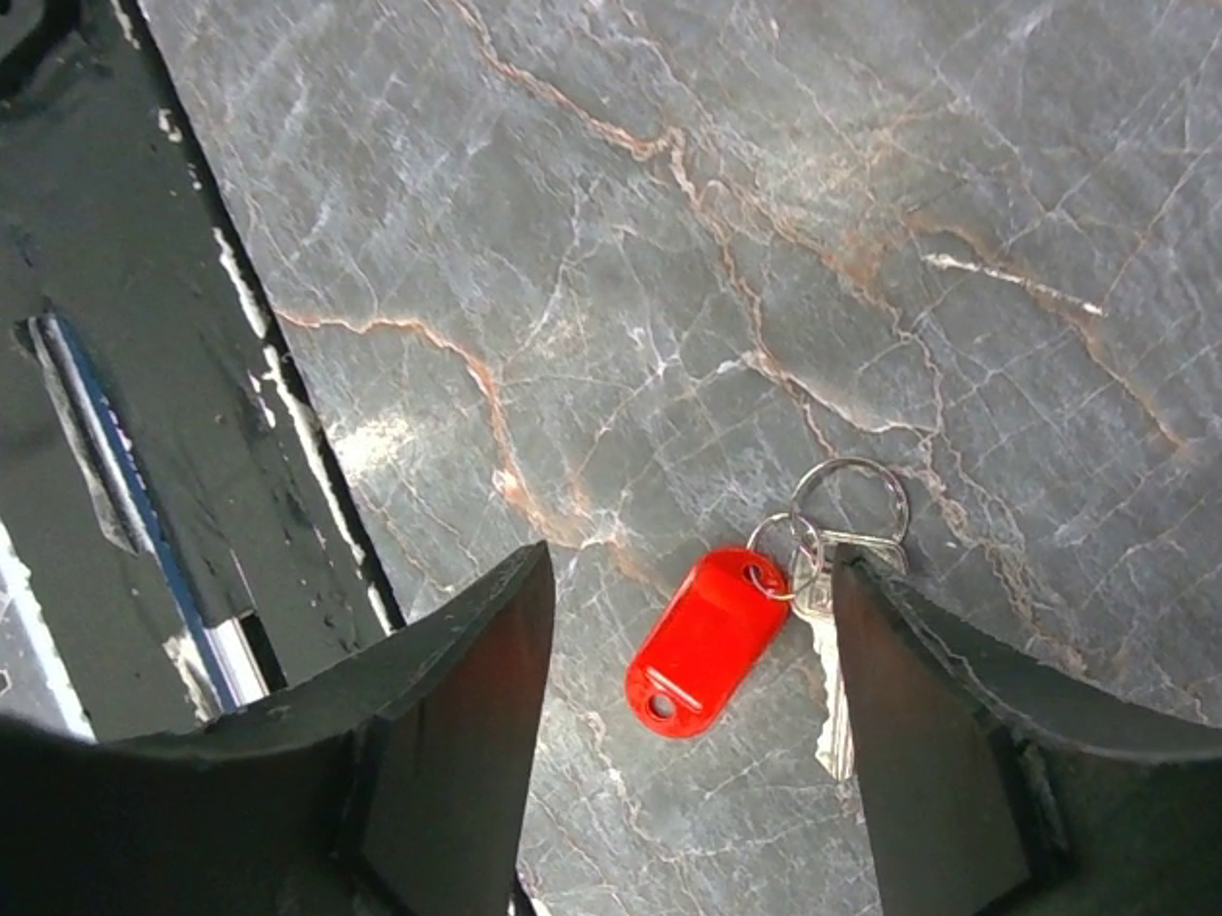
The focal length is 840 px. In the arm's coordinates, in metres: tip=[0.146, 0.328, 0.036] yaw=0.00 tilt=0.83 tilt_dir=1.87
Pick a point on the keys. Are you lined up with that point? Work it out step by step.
Keys: at (705, 641)
Spot straight below the gripper: (735, 532)
Error right in the picture ≈ -0.005 m
Error up in the picture ≈ -0.023 m
Picture right, in the arm's axes = (cos(yaw), sin(yaw)) = (cos(0.00), sin(0.00)) = (1.000, 0.000)
Picture up, in the arm's axes = (-sin(yaw), cos(yaw)) = (0.000, 1.000)
Move = error right × picture right + error up × picture up = -0.005 × (1.000, 0.000) + (-0.023) × (0.000, 1.000) = (-0.005, -0.023) m
Target = tip + move = (0.146, 0.328) + (-0.005, -0.023) = (0.141, 0.305) m
Distance to move = √((-0.005)² + (-0.023)²) = 0.024 m
Lined up (within 0.02 m)? 0.024 ≥ 0.02, so no
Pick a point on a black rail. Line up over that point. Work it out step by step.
Black rail: at (117, 388)
Spot straight below the gripper: (735, 532)
Error right in the picture ≈ -0.175 m
Error up in the picture ≈ 0.030 m
Picture right, in the arm's axes = (cos(yaw), sin(yaw)) = (cos(0.00), sin(0.00)) = (1.000, 0.000)
Picture up, in the arm's axes = (-sin(yaw), cos(yaw)) = (0.000, 1.000)
Move = error right × picture right + error up × picture up = -0.175 × (1.000, 0.000) + 0.030 × (0.000, 1.000) = (-0.175, 0.030) m
Target = tip + move = (0.146, 0.328) + (-0.175, 0.030) = (-0.029, 0.358) m
Distance to move = √((-0.175)² + 0.030²) = 0.178 m
Lined up to begin with (within 0.02 m)? 0.178 ≥ 0.02, so no
